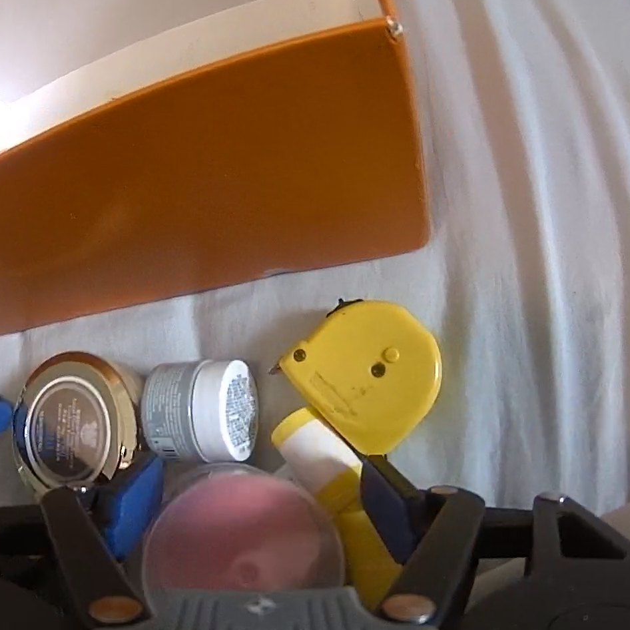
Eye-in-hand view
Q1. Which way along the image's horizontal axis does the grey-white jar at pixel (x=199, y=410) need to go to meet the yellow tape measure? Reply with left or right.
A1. Right

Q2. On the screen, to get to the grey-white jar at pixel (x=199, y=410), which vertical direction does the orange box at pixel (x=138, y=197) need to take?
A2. Down

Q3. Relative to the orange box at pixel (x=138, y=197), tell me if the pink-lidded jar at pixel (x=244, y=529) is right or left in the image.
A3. Right

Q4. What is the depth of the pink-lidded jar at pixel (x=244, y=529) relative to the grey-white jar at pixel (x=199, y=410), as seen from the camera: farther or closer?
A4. Closer

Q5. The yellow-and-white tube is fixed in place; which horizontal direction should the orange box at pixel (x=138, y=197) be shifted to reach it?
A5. Right

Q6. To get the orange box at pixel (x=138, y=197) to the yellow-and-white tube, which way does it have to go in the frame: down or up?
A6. Down

